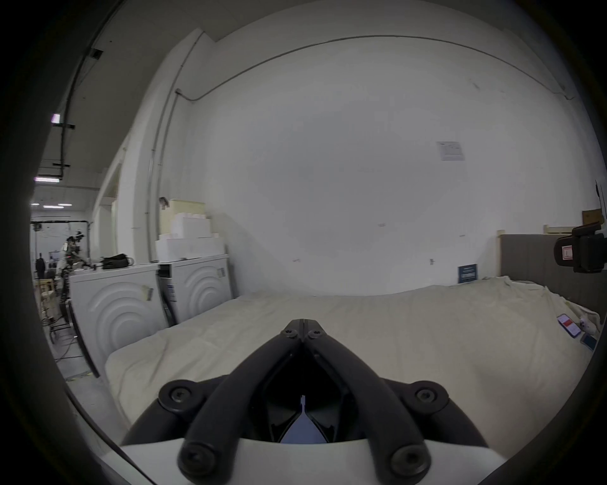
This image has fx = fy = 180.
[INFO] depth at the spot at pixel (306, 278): 132.3 centimeters
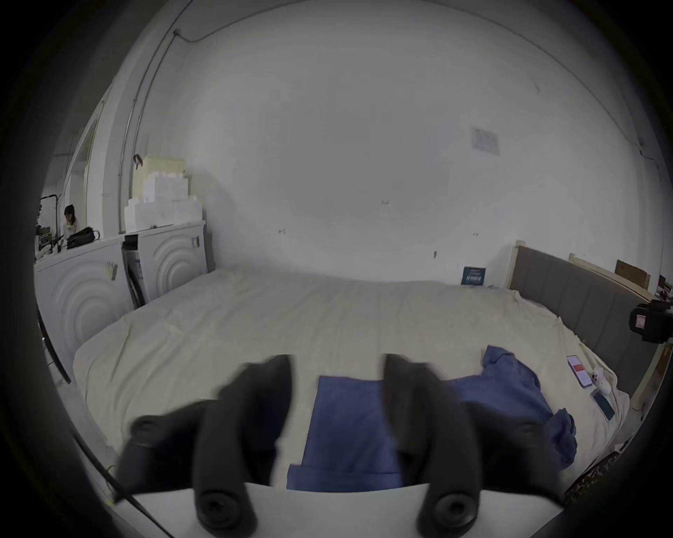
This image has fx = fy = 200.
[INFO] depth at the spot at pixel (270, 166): 113.9 centimeters
